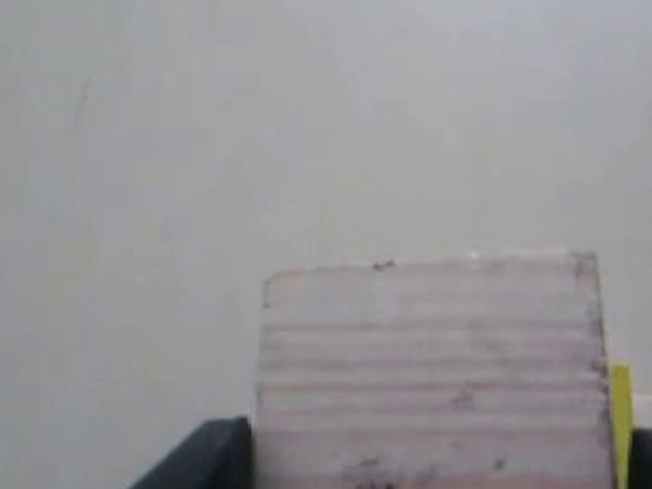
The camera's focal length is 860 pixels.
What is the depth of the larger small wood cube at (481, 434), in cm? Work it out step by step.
Actual span: about 4.7 cm
Opposite edges: (256, 438), (610, 433)
Span in the image = sqrt((610 - 256)^2 + (438 - 433)^2) = 354 px
Depth = focal length * actual span / span in the image = 860 * 4.7 / 354 = 11.4 cm
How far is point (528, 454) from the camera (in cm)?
11.1
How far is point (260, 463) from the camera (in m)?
0.117
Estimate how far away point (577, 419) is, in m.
0.112
